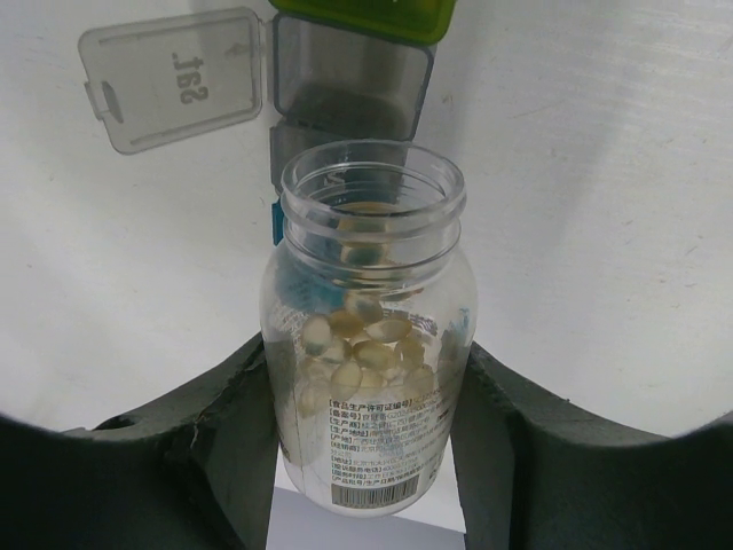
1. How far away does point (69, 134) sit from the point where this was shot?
roughly 0.173m
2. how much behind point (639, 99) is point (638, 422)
roughly 0.140m
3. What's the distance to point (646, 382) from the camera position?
roughly 0.224m
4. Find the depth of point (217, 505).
roughly 0.078m
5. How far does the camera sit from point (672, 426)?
roughly 0.255m
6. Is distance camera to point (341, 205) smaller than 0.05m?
no
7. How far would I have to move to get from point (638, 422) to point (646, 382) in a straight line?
roughly 0.049m
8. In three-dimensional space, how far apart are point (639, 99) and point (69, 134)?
roughly 0.197m
